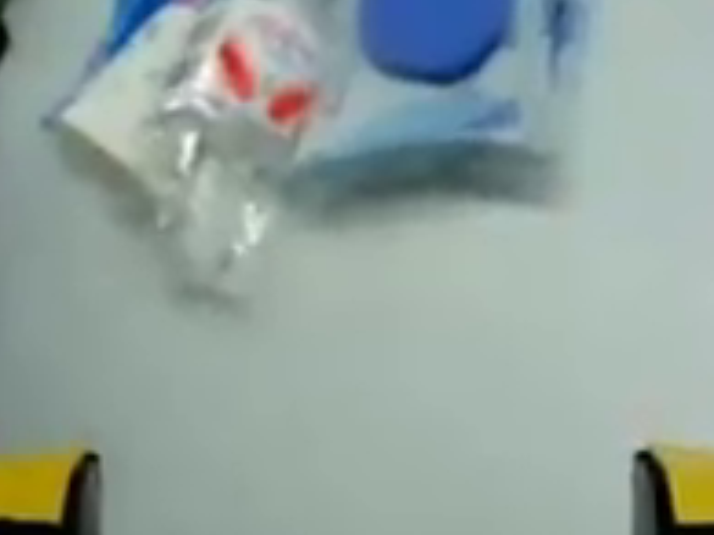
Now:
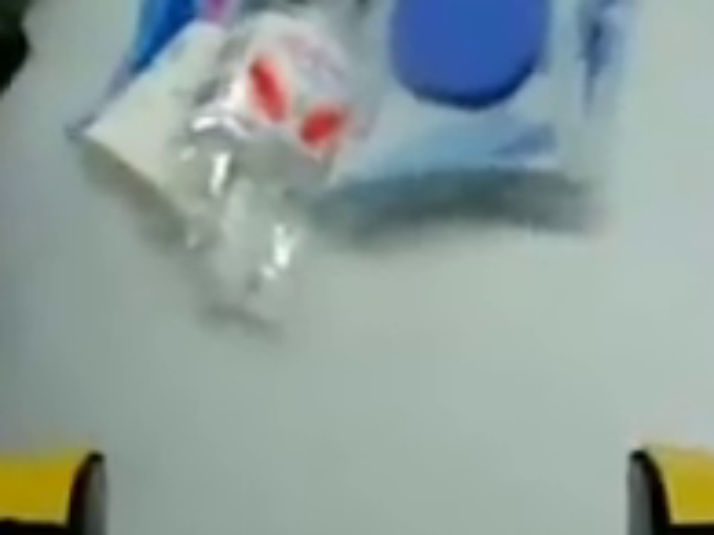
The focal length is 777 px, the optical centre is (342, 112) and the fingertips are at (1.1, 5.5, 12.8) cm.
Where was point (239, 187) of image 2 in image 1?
[207, 166]
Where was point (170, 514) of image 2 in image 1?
[149, 500]
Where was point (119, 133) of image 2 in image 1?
[93, 117]
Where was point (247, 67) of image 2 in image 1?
[216, 48]
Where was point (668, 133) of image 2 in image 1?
[638, 112]
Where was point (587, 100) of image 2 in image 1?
[552, 74]
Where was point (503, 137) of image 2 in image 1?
[471, 112]
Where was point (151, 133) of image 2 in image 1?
[124, 116]
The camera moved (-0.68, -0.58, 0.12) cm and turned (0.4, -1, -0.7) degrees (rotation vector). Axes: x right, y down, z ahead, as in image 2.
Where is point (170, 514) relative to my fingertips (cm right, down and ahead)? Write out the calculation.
In image 1: (149, 500)
Lens distortion: too large to triangulate
Estimated depth: about 27.0 cm
Right of the camera: about -6.8 cm
Down from the camera: about 15.8 cm
Offset = (right, down, depth) - fingertips = (-6.8, 15.8, 27.0) - (1.1, 5.5, 12.8) = (-7.9, 10.3, 14.2) cm
Between the fingers? no
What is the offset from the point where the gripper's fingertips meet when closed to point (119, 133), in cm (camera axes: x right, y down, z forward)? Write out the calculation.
In image 1: (93, 117)
Lens distortion: small
Corrected for the turn = (93, 117) rotated by (-0.4, 1, 0.7) degrees = (108, 119)
Shift in y = 119 - 133 = -14 px
Pixels from centre = 119 - 112 = 7 px
Depth = (focal length * move down - pixels from centre * move ahead) / shift = (777 * (-0.58) - 7 * 0.12) / (-14) = (-450.66 - 0.84) / (-14) = -451.5 / (-14) = 32.2 cm
Right of the camera: about -9.6 cm
Down from the camera: about 0.9 cm
Offset = (right, down, depth) - fingertips = (-9.6, 0.9, 32.2) - (1.1, 5.5, 12.8) = (-10.7, -4.6, 19.4) cm
Between the fingers? no
